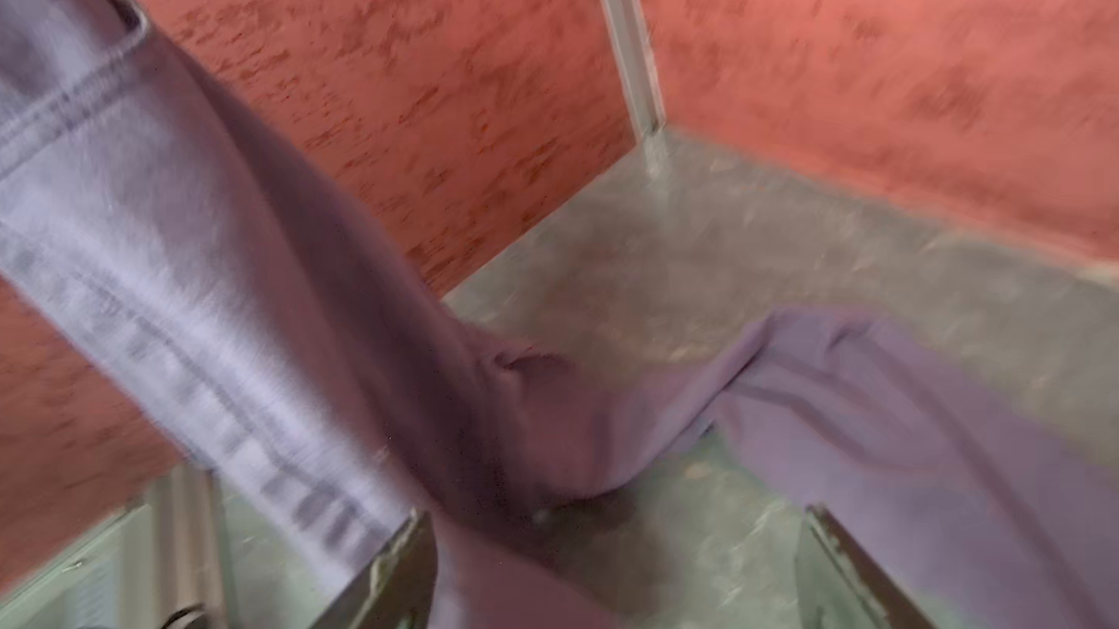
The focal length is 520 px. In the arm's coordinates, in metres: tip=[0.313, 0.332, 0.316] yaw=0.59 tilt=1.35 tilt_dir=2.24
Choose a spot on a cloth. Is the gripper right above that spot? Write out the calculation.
Cloth: at (25, 41)
Going straight down, the gripper lands: below the picture
Error right in the picture: about -0.161 m
Error up in the picture: about 0.121 m
Picture right, in the arm's axes = (cos(yaw), sin(yaw)) = (cos(0.59), sin(0.59)) = (0.831, 0.556)
Picture up, in the arm's axes = (-sin(yaw), cos(yaw)) = (-0.556, 0.831)
Move = error right * picture right + error up * picture up = -0.161 * (0.831, 0.556) + 0.121 * (-0.556, 0.831) = (-0.201, 0.011) m
Goal = tip + move = (0.313, 0.332) + (-0.201, 0.011) = (0.112, 0.343) m
Distance to move = sqrt((-0.201)^2 + 0.011^2) = 0.201 m
Lined up (within 0.02 m)? 0.201 >= 0.02, so no
